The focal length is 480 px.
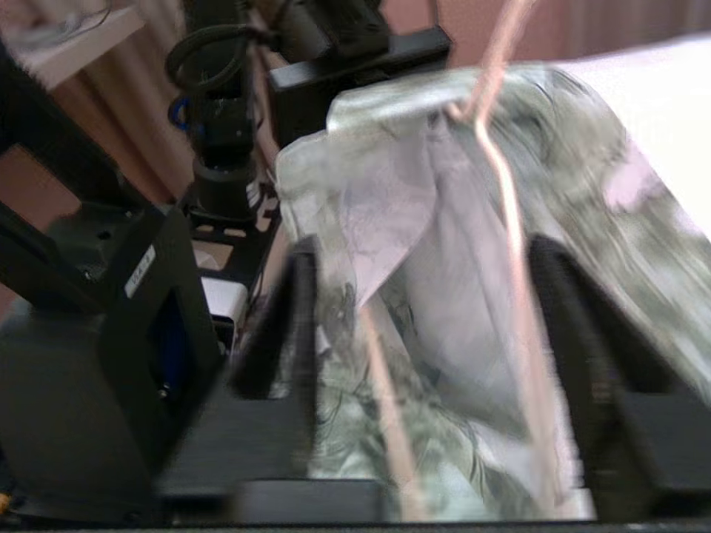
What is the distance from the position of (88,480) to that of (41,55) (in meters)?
1.081

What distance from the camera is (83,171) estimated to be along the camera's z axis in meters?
0.321

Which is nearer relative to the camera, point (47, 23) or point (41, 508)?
point (41, 508)

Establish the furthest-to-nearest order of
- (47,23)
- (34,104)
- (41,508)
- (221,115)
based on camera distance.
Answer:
(47,23) → (221,115) → (41,508) → (34,104)

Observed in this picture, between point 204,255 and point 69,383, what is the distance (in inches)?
14.27

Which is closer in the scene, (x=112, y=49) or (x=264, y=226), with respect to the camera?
(x=264, y=226)

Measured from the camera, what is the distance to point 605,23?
4.537 ft

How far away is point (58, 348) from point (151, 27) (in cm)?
133.2

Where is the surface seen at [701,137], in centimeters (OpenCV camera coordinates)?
(42.1, -15.7, 54.7)

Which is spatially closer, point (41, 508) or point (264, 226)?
point (41, 508)

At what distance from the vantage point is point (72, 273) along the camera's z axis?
28.2cm

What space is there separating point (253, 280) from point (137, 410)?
0.931 feet

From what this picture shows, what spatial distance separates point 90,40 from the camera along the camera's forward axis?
3.950 ft

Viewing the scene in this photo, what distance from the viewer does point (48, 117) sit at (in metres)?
0.297

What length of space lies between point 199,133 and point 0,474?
1.294 ft

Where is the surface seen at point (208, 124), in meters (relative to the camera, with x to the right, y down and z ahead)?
(-0.173, -0.168, 0.582)

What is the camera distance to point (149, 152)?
1.548m

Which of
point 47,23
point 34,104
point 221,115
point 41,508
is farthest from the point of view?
point 47,23

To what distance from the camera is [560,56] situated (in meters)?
1.453

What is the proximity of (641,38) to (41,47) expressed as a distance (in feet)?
5.319

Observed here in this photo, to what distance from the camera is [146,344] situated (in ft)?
1.130

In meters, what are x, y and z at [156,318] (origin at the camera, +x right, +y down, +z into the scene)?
(-0.157, 0.042, 0.392)

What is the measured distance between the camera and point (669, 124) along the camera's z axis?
582 mm
